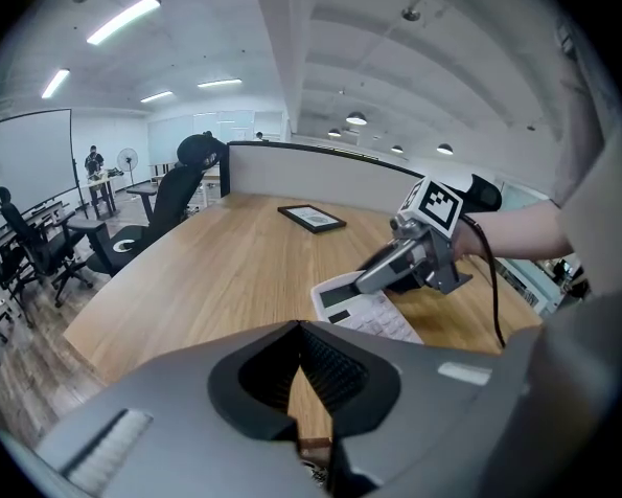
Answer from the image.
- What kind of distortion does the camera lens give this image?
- It has a wide-angle, fisheye look, with curved lines and dark corners.
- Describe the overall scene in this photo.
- A wooden desk with a low divider along its back edge stands in a bright, open office. A hand-held gripper reaches toward a calculator on the desk, and a dark-framed item lies flat nearby. Office chairs, a large white board or screen and a standing fan can be seen in the background on the left.
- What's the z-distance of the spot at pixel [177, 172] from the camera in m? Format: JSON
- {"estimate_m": 0.46}
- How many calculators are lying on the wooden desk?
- Just one
